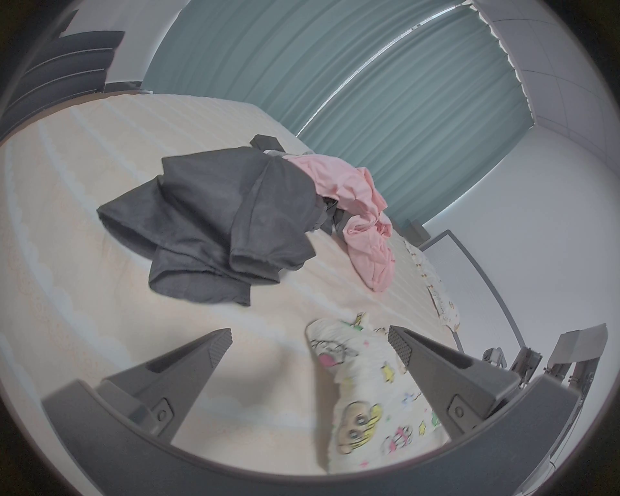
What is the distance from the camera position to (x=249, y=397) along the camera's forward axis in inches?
3.95

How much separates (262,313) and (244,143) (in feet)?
1.418

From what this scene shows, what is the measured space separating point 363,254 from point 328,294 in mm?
155

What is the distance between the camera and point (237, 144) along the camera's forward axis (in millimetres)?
352

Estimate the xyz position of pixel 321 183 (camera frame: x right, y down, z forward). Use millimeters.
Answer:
(23, -119, 298)

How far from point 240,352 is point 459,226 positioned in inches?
79.10

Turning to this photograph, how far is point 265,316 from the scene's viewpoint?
15.9 centimetres

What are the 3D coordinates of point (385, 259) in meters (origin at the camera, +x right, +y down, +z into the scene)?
(0.163, 0.025, 0.337)

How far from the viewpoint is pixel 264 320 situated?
0.156 meters

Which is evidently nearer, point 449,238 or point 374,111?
point 374,111

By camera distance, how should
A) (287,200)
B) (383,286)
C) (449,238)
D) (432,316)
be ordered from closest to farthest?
(287,200) → (383,286) → (432,316) → (449,238)

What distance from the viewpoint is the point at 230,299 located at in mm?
137

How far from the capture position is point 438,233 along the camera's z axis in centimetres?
149.8

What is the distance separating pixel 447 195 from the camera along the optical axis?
147.8 centimetres

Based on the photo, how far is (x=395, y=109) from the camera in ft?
3.357

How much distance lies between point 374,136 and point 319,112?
1.624 feet

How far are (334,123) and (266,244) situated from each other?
4.748 ft

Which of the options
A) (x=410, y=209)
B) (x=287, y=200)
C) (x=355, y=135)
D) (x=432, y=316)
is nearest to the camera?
(x=287, y=200)

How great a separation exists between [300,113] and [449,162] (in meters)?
1.477

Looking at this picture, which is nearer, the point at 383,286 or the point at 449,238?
the point at 383,286

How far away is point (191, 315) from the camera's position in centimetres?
11.2

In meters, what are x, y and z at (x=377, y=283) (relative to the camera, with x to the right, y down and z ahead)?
(0.152, 0.079, 0.352)

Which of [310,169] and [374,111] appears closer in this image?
[310,169]
